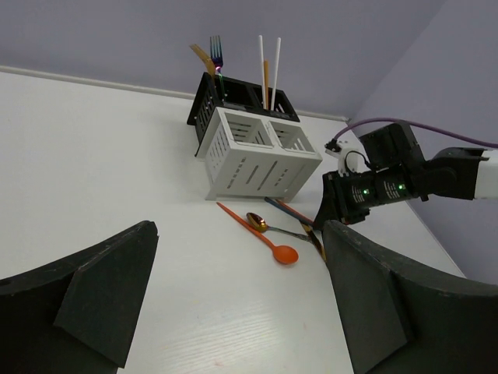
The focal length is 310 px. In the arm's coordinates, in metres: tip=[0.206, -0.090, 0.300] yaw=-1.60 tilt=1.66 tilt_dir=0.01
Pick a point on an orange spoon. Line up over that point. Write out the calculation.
Orange spoon: at (285, 255)
Spot straight below the gripper: (144, 373)
Offset right in the image ≈ 0.192 m
Offset up in the image ≈ 0.198 m
Image right, in the arm's axes = (cos(yaw), sin(yaw)) = (cos(-1.60), sin(-1.60)) = (-0.029, -1.000)
Image up, in the arm's axes = (-sin(yaw), cos(yaw)) = (1.000, -0.029)
Move = offset right × image right + offset up × image up = 0.192 × (-0.029, -1.000) + 0.198 × (1.000, -0.029) = (0.192, -0.198) m
Target = tip + move = (0.206, -0.090) + (0.192, -0.198) = (0.398, -0.288) m
Length of the move = √(0.192² + (-0.198)²) = 0.276 m
Lined up to begin with (within 0.02 m)? 0.276 ≥ 0.02, so no
